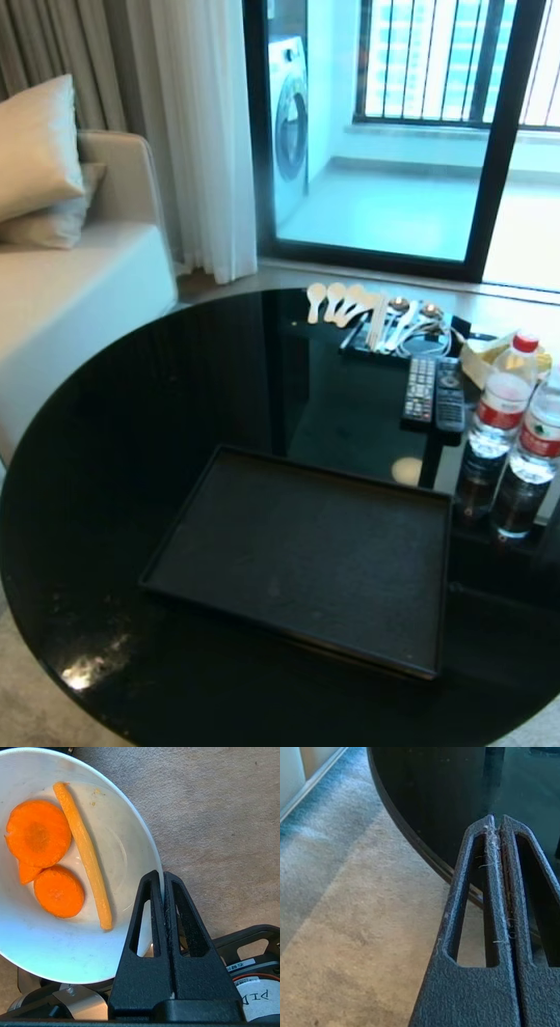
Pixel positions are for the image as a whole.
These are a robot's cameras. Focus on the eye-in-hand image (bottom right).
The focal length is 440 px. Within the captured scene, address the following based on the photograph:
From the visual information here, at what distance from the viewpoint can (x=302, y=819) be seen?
1.209m

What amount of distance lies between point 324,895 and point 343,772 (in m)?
0.452

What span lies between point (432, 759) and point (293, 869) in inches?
23.50

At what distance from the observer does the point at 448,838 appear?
0.519 metres

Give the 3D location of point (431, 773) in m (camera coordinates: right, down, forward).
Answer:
(0.016, -0.154, 0.597)

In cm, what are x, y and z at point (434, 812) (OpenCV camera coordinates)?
(1.8, -9.3, 54.9)

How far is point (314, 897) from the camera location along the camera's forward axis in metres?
1.045

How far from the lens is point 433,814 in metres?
0.548

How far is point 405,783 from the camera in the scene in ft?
1.917

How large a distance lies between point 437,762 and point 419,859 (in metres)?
0.496

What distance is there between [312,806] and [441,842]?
2.641 ft

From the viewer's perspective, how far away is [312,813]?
3.995ft

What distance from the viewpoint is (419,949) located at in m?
0.942

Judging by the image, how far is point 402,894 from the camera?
1035 mm

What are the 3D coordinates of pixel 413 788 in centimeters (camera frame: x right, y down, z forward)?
(-0.7, -12.8, 57.7)

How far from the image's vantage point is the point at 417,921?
98.6cm

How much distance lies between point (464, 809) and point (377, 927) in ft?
1.607

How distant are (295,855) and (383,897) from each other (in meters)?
0.265
